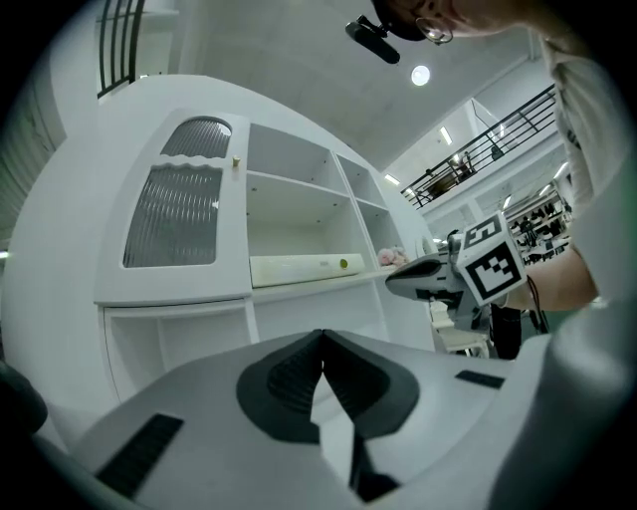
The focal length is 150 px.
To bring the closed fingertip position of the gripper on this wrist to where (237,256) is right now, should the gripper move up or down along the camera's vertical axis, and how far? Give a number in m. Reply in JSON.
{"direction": "up", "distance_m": 0.050}

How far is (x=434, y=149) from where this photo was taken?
4.018m

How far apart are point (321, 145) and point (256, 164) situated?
316 millimetres

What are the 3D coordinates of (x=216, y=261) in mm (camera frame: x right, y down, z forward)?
(-178, 12, 231)

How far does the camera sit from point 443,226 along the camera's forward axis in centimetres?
303.3

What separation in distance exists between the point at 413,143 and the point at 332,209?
239.07 inches

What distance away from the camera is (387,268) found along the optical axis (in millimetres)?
526

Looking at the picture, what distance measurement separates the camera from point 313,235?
0.686 metres

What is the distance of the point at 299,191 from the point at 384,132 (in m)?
5.504

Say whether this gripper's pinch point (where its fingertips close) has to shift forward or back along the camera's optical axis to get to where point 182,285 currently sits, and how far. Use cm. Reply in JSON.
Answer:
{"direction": "forward", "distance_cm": 7.9}

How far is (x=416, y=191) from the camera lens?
4082mm

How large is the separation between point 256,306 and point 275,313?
68 mm

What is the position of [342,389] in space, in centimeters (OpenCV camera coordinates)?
(1.6, 9.1, 8.0)

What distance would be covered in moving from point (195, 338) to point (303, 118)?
6.305 feet

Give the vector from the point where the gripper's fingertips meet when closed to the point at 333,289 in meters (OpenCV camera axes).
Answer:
(0.058, 0.100, 0.536)

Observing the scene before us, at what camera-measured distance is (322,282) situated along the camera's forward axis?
13.78 inches

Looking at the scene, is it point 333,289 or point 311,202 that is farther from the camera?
point 333,289

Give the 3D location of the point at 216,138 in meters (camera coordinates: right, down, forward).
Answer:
(-0.294, -0.333, 0.317)

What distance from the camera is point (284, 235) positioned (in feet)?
1.985

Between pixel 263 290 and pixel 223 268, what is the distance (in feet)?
0.272

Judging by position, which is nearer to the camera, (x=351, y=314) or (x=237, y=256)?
(x=237, y=256)

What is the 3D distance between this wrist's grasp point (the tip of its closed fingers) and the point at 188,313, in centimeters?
24.0

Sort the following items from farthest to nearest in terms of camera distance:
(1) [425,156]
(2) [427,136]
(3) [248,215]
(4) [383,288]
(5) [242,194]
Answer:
1. (1) [425,156]
2. (2) [427,136]
3. (4) [383,288]
4. (3) [248,215]
5. (5) [242,194]

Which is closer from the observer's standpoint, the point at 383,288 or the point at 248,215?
the point at 248,215

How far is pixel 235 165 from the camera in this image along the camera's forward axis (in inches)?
12.46

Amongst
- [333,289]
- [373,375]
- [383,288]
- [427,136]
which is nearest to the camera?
[373,375]

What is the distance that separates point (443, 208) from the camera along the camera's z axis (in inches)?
117.27
